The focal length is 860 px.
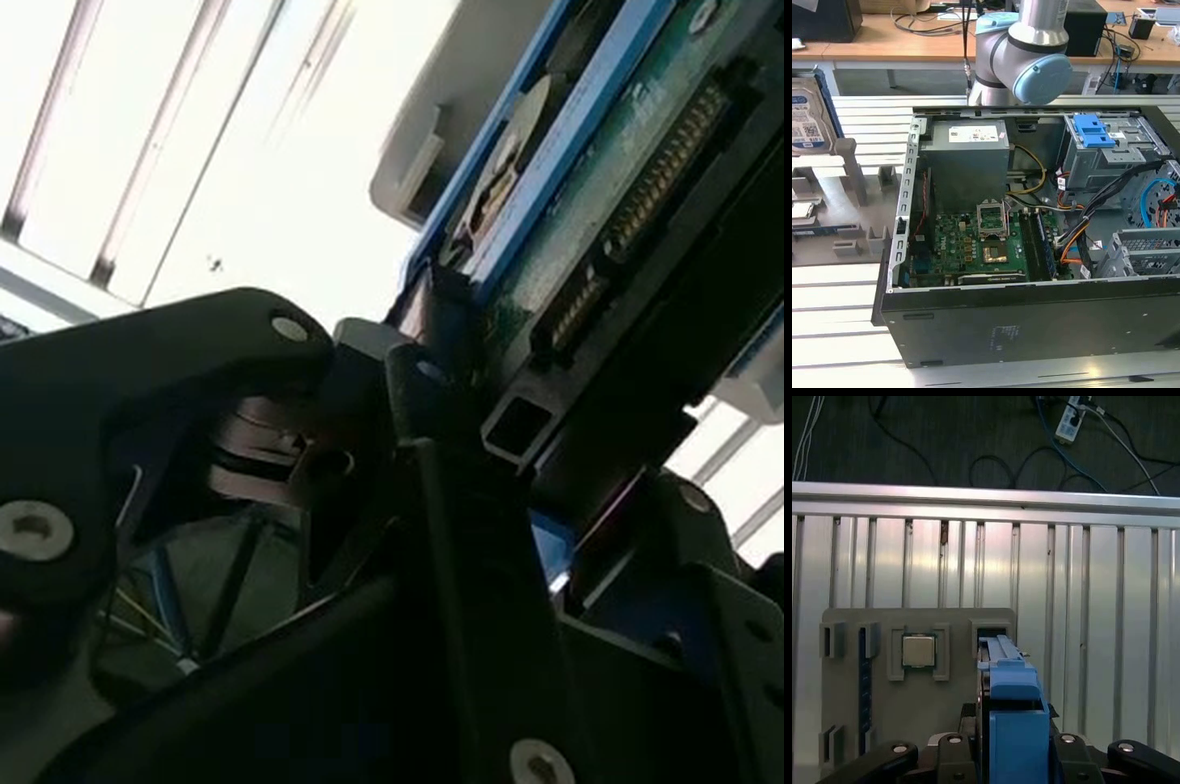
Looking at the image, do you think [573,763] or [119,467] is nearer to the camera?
[573,763]

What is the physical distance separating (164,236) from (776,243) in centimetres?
30.1

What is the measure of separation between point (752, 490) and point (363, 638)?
0.362m

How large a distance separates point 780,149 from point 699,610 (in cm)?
5.6

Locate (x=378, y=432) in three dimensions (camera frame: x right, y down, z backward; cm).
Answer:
(-0.2, 0.6, -11.8)

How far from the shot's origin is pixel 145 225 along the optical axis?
363 mm

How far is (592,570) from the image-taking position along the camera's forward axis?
130 mm

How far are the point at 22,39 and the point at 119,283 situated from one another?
100mm

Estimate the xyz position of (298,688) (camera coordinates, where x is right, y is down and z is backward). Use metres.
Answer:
(-0.008, 0.025, -0.073)

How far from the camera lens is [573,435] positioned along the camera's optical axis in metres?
0.123

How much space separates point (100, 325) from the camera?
0.099 m

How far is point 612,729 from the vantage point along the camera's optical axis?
0.270 ft

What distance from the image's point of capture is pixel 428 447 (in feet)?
0.325

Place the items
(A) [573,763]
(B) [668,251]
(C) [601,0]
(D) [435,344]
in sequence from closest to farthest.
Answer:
(A) [573,763] → (B) [668,251] → (D) [435,344] → (C) [601,0]

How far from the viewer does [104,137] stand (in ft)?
1.135

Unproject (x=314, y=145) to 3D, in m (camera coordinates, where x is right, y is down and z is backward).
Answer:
(-0.030, -0.096, -0.337)

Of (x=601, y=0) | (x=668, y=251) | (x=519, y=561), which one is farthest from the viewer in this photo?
(x=601, y=0)

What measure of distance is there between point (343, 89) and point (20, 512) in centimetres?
28.1

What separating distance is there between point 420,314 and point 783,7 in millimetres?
83

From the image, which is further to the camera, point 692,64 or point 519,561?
point 692,64

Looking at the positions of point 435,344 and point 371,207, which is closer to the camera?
point 435,344

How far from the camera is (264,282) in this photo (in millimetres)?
371

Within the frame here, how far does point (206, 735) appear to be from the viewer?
2.59 inches
